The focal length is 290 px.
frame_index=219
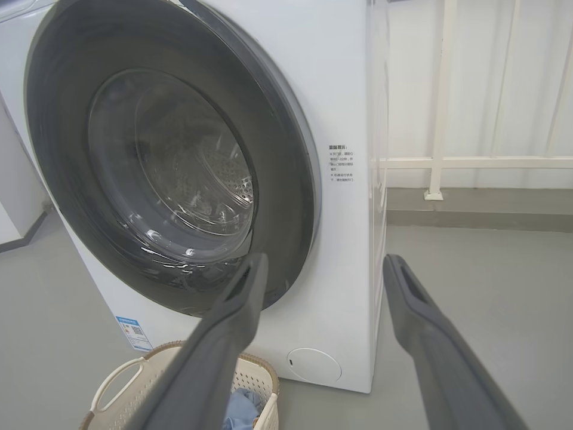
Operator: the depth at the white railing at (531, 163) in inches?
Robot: Estimated at 41.3 in.
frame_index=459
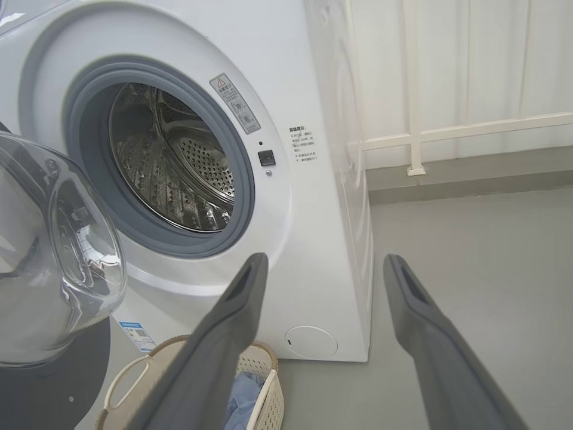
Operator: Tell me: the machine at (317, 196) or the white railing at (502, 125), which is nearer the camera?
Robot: the machine
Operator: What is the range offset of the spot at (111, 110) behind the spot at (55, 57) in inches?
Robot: The gap is 4.1 in.
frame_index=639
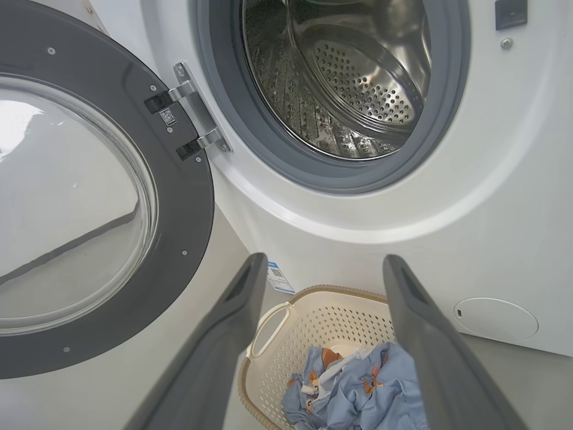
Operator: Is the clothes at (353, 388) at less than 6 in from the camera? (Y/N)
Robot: N.
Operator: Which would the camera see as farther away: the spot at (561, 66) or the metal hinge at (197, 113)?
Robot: The metal hinge at (197, 113) is the more distant one.
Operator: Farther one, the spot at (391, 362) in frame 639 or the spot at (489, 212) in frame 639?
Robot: I think the spot at (391, 362) in frame 639.
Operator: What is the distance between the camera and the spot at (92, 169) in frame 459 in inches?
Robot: Roughly 22.1 in.
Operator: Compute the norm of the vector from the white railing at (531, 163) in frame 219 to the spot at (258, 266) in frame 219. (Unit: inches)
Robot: Close to 53.8 in.
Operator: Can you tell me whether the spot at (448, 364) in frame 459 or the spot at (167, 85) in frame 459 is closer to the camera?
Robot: The spot at (448, 364) in frame 459 is closest.
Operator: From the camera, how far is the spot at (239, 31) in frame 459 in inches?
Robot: I'd estimate 14.0 in.
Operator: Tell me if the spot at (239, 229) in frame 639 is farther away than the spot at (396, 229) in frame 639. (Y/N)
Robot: Y.
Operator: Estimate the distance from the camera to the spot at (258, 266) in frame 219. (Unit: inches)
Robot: 3.9 in or so.
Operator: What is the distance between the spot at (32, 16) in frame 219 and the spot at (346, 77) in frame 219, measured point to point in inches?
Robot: I'd say 17.9 in.
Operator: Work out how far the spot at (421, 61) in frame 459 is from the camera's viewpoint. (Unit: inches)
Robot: The spot at (421, 61) in frame 459 sits about 44.3 in away.
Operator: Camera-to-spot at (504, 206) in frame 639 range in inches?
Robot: That's 11.3 in.
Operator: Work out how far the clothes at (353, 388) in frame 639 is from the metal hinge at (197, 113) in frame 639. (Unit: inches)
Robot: 17.7 in or so.
